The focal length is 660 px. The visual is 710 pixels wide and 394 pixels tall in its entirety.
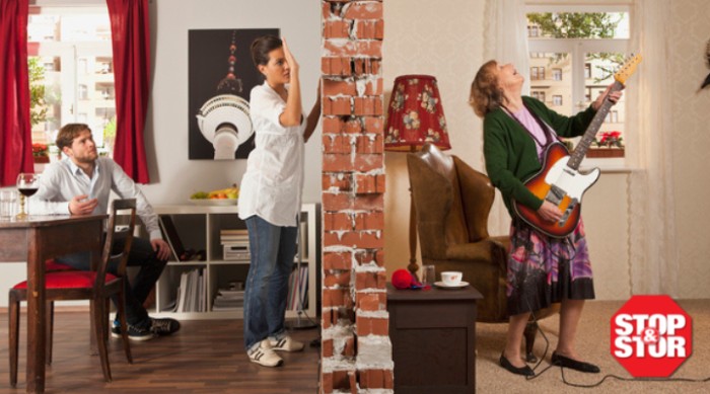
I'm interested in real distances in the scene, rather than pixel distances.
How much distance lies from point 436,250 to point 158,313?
1985mm

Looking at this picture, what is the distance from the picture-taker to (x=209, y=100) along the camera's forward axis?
183 inches

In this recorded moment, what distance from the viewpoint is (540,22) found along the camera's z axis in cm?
483

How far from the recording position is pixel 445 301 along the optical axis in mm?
2475

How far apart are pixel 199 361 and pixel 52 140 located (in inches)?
97.0

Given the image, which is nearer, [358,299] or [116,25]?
[358,299]

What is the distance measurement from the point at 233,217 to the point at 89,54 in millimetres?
1607

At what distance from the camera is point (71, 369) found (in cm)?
308

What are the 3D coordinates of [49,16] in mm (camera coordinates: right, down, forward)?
(-2204, -1301, 4770)

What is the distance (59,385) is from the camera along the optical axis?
2.80 metres

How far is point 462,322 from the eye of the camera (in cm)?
248

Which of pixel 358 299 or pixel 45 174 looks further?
pixel 45 174

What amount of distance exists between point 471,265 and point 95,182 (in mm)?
2095

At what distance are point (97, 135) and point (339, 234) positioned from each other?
3286 mm

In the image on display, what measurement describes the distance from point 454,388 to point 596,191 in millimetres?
2682

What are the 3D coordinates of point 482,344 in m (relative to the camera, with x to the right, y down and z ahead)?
(0.67, 0.78, 3.47)

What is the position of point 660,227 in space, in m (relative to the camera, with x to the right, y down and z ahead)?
(2.12, 0.21, 4.58)

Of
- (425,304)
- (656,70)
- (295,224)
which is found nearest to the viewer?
(425,304)

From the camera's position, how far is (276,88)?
311cm

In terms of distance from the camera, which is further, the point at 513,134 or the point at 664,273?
the point at 664,273

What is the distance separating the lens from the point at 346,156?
210 centimetres

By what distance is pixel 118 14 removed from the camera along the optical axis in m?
4.60

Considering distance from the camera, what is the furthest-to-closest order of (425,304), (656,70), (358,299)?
(656,70) → (425,304) → (358,299)
